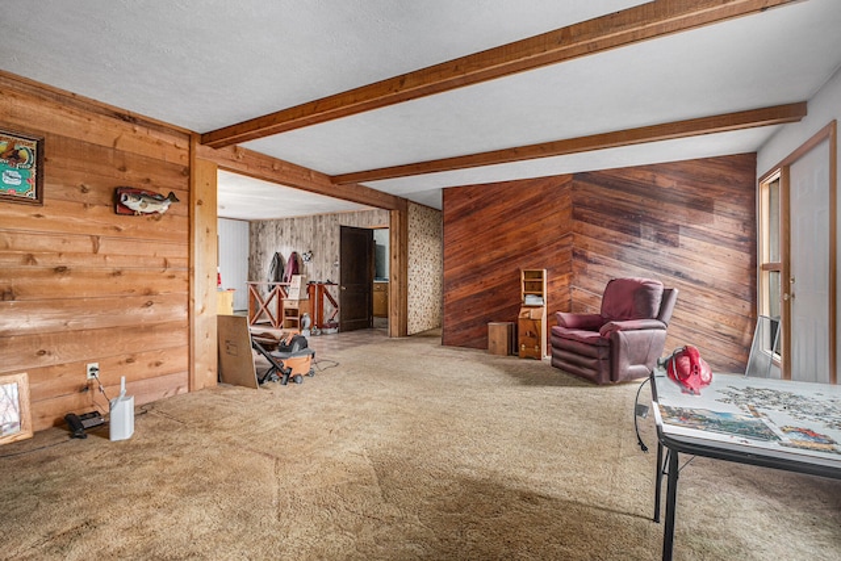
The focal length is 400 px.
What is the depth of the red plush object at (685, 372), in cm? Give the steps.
Endpoints: (674, 351), (705, 387)
Real span: about 20.1 cm
Span in pixels = sqrt((705 - 674)^2 + (387 - 351)^2) = 48 px
Distance from the camera = focal length * real span / span in pixels = 400 * 20.1 / 48 = 167.5 cm
